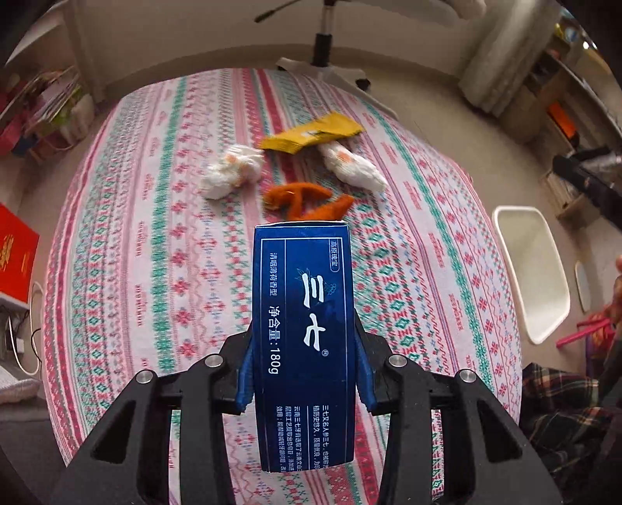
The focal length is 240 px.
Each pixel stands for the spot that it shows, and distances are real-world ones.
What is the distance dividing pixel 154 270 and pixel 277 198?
14.0 centimetres

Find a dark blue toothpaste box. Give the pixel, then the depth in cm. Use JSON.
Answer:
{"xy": [305, 342], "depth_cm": 8.9}

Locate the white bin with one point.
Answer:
[533, 272]

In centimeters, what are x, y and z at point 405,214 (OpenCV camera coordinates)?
(11.2, -4.9, 25.1)

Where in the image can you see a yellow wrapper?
(311,134)

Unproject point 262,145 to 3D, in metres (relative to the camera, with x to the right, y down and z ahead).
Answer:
(-0.050, -0.131, 0.254)

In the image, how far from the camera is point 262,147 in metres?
0.26

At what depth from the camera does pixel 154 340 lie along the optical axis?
17.6cm

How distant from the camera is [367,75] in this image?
87.2 cm

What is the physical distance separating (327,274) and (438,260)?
194 millimetres

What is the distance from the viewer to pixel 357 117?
30.7cm

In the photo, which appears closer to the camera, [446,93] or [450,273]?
[450,273]

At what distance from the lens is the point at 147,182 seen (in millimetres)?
234

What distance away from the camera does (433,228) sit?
247 millimetres

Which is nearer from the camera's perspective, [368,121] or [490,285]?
[490,285]

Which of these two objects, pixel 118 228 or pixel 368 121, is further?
pixel 368 121

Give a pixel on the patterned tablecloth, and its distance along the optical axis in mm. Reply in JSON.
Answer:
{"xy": [136, 253], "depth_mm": 203}

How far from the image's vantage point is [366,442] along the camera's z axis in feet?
0.52

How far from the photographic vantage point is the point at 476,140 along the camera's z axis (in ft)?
2.62

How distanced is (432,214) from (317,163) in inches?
5.92

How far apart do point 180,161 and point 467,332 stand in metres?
0.39
